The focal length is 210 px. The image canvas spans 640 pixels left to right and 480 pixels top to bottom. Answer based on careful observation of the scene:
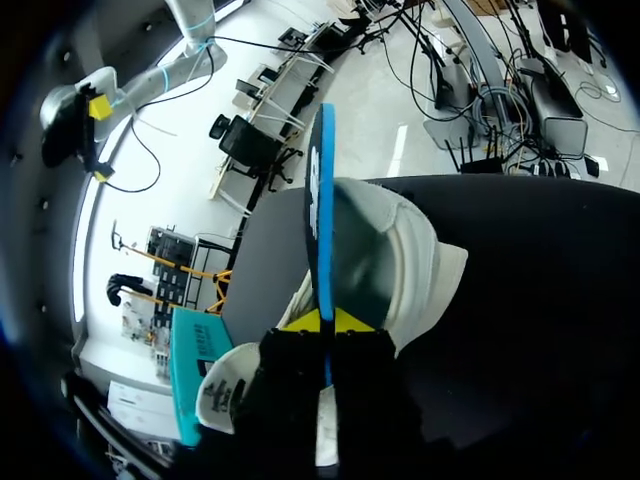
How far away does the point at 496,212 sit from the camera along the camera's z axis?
0.134 meters

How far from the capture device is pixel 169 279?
2.106 m

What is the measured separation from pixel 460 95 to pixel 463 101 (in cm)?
4.7

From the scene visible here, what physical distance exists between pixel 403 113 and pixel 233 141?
1.654 meters

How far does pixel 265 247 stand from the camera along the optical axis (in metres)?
0.451

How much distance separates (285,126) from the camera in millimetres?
3073

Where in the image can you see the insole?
(318, 200)

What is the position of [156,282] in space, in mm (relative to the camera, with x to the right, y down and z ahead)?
(-2105, 591, 1966)

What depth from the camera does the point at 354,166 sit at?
1.613m

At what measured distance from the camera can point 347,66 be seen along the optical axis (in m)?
2.545

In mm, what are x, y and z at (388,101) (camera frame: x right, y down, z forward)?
(569, -1194, 1546)

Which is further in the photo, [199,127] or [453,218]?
[199,127]

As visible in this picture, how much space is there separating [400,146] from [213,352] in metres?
1.481

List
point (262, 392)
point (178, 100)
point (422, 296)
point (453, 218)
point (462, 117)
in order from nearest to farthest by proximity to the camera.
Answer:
1. point (262, 392)
2. point (422, 296)
3. point (453, 218)
4. point (462, 117)
5. point (178, 100)

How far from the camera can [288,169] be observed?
2.554 meters

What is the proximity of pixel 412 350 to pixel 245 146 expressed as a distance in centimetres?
232.4

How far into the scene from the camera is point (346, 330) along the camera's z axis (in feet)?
0.287

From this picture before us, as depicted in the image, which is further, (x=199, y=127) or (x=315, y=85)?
(x=315, y=85)
